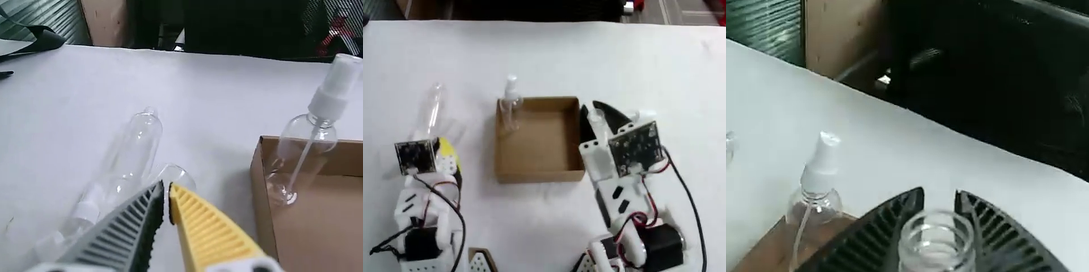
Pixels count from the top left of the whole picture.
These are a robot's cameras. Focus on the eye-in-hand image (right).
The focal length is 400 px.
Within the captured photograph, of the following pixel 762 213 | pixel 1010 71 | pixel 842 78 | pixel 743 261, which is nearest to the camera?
pixel 743 261

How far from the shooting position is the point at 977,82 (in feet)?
2.091

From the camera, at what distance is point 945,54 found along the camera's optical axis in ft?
2.072

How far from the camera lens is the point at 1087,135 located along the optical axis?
616mm

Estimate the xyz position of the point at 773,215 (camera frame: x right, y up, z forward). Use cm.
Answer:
(-12.7, -7.7, 41.3)

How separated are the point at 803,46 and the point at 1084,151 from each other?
85.2 cm

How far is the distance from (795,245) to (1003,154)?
12.07 inches

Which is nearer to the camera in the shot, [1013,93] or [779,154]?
[779,154]

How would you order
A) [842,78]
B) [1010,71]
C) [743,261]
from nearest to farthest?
[743,261]
[1010,71]
[842,78]

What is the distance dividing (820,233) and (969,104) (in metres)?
0.416

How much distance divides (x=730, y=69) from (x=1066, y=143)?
0.515m

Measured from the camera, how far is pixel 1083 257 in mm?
423

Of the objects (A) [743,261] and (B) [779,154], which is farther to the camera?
(B) [779,154]

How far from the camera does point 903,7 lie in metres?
0.616

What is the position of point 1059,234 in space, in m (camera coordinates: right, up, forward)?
(0.172, -0.111, 0.443)

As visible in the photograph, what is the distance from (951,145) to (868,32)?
1.050 metres

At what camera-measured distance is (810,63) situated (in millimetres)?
1244

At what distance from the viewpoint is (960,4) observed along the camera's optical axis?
0.541 metres

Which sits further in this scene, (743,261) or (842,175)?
(842,175)

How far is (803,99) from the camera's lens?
0.565 meters

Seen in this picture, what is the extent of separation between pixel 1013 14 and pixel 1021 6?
1.6 cm

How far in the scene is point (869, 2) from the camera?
1417mm

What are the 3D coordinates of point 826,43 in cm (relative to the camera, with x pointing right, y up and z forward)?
(-24.6, 28.3, 128.1)
